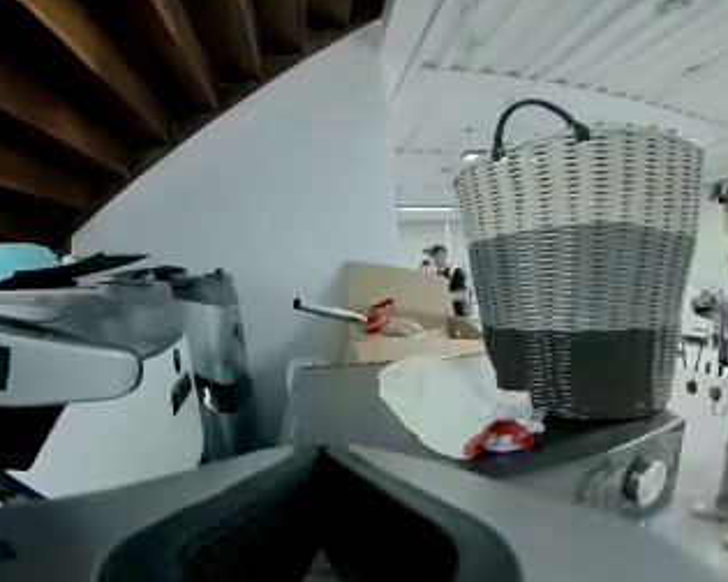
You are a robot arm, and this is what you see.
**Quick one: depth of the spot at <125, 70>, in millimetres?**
978mm.

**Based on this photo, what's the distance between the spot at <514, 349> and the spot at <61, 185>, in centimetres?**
183.9cm.

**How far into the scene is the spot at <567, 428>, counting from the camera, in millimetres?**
457mm.

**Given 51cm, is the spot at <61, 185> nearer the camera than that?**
No.

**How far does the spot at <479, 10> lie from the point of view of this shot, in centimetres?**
175.6cm.

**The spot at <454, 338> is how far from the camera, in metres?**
1.588m.

